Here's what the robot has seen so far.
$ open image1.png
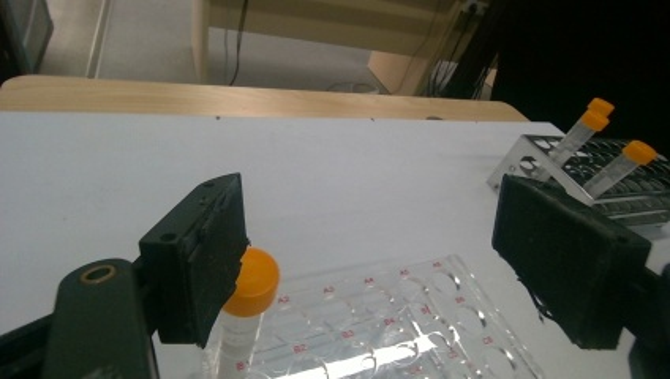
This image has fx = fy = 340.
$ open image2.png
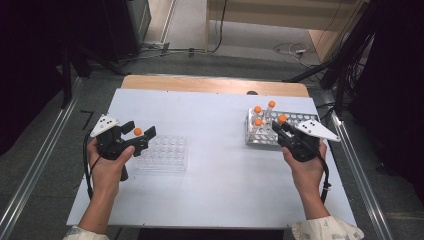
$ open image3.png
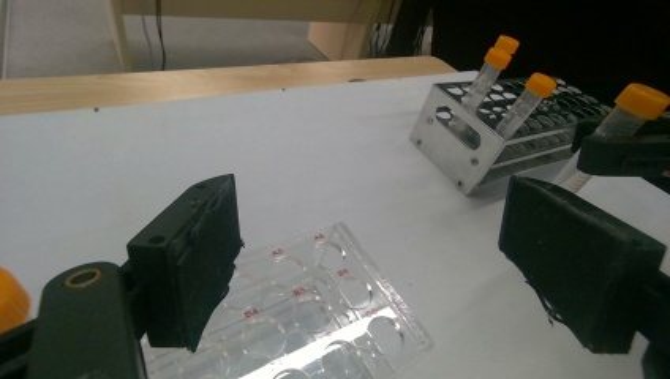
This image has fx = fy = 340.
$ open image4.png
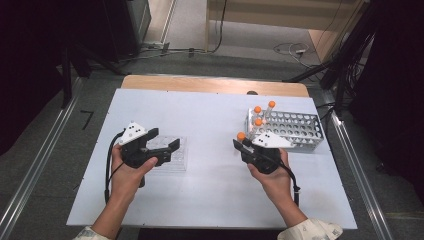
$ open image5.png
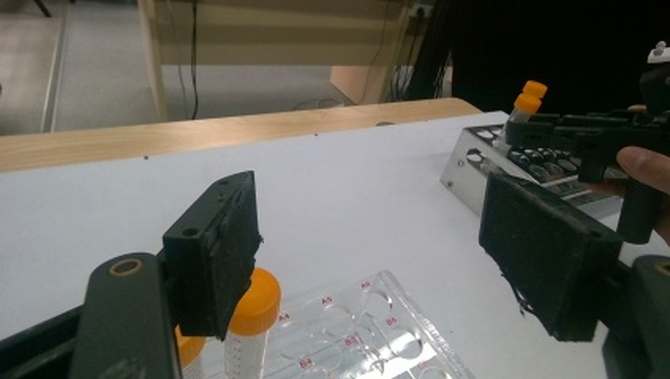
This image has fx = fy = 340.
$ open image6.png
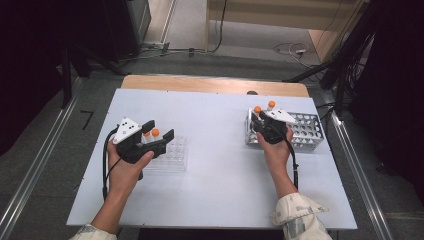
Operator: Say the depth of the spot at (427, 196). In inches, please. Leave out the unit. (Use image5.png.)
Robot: 15.2
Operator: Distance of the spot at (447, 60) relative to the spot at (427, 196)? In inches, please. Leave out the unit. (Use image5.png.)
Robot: 52.5
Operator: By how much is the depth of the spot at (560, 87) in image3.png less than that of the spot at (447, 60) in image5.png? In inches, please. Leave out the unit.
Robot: 42.4
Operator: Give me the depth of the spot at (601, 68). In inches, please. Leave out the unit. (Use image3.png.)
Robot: 36.1
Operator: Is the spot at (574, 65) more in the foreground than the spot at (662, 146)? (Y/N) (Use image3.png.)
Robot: N
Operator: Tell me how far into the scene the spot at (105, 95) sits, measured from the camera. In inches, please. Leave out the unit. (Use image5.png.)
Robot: 69.7
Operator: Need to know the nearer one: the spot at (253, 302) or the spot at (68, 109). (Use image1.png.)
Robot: spot at (253, 302)
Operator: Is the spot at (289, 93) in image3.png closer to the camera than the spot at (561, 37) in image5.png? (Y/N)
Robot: Y
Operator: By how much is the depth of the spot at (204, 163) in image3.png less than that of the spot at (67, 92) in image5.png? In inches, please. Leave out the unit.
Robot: 56.0
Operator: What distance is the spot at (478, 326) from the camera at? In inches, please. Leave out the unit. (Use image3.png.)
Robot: 9.8
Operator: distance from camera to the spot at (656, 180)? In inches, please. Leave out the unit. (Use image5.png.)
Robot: 9.7
